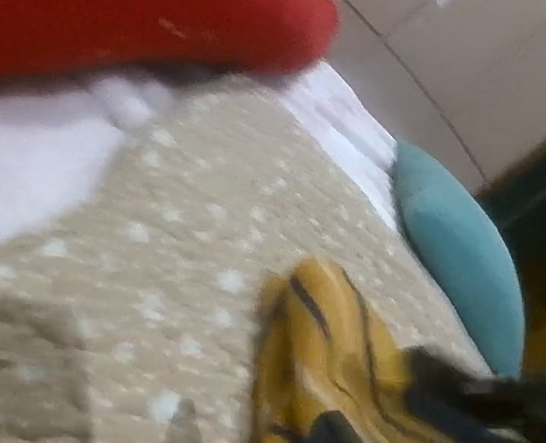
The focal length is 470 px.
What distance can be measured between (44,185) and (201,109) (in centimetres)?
18.4

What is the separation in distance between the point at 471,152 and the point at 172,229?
2.13 m

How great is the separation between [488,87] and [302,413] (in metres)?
2.13

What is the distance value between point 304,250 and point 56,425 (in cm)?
26.9

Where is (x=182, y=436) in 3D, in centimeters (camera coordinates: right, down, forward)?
(-3.4, 8.6, 17.0)

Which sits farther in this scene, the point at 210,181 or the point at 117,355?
the point at 210,181

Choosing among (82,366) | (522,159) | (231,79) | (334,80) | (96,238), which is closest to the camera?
(82,366)

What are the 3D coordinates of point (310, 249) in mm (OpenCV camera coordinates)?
(31, 23, 386)

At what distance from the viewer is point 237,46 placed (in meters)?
0.39

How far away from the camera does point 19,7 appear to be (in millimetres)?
156

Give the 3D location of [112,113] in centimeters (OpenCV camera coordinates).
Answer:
(-9.5, -6.9, 27.0)

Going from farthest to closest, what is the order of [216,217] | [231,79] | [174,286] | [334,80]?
1. [334,80]
2. [231,79]
3. [216,217]
4. [174,286]

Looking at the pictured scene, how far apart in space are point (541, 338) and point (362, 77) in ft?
6.42

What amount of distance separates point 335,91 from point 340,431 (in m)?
1.06

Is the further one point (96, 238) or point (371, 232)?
point (371, 232)

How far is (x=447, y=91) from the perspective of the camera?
1972 millimetres

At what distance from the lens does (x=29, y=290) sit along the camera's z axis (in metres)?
0.15

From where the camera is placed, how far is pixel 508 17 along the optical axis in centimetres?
177.0

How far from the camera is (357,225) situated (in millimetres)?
490

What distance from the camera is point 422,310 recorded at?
0.54 m

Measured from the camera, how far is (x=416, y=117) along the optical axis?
2049 mm

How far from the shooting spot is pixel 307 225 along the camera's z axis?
404 mm

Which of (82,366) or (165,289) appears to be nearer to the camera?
(82,366)
